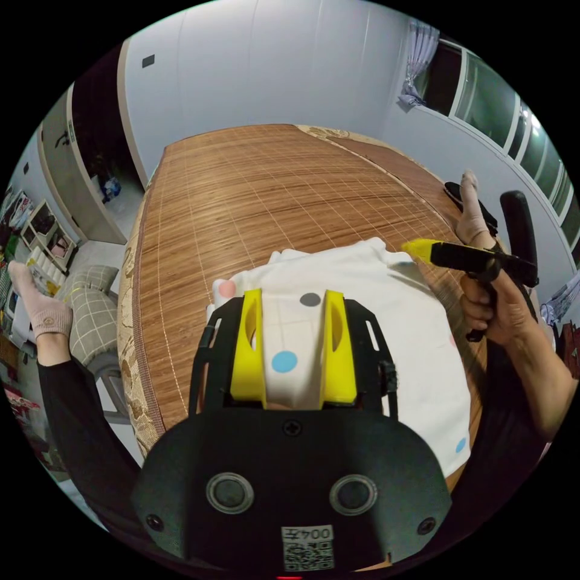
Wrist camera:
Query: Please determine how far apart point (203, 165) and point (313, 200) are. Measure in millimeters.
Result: Around 455 millimeters, point to point.
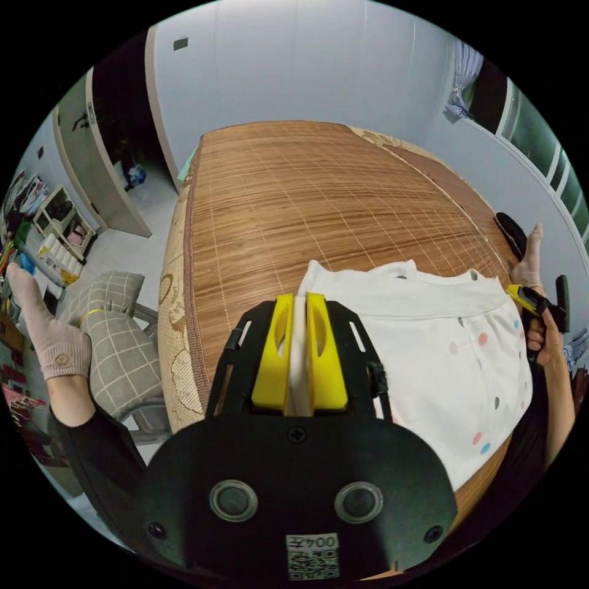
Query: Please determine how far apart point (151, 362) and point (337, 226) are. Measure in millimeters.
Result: Around 451 millimeters, point to point.
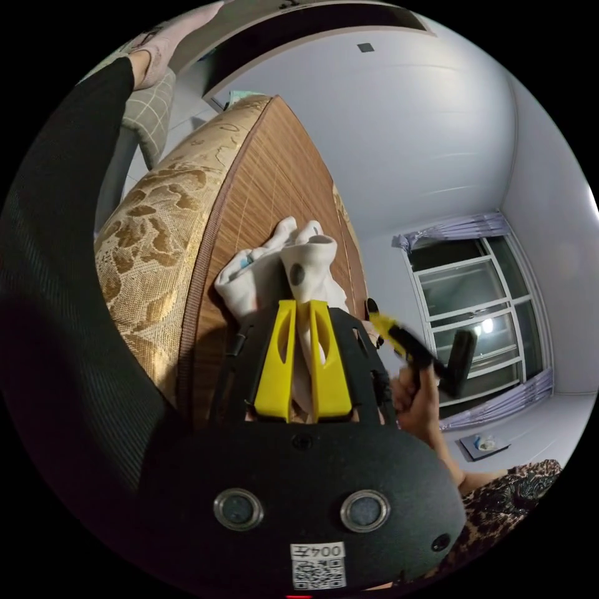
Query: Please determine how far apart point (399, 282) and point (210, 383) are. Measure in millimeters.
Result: Around 3145 millimeters, point to point.
